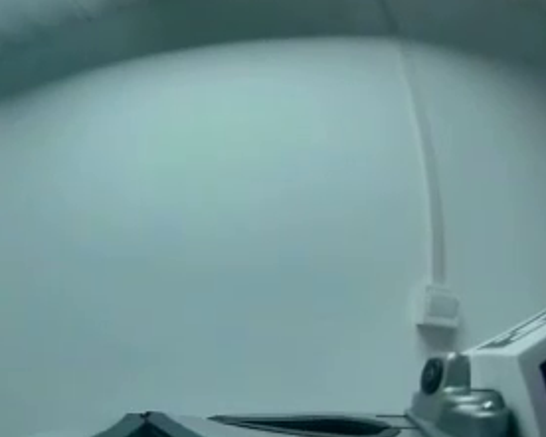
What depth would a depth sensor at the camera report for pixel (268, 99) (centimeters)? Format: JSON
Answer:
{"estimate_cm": 93.7}
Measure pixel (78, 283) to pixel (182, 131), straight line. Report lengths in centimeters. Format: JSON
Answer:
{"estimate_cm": 58.0}
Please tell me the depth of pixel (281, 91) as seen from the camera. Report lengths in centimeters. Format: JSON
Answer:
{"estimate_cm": 94.6}
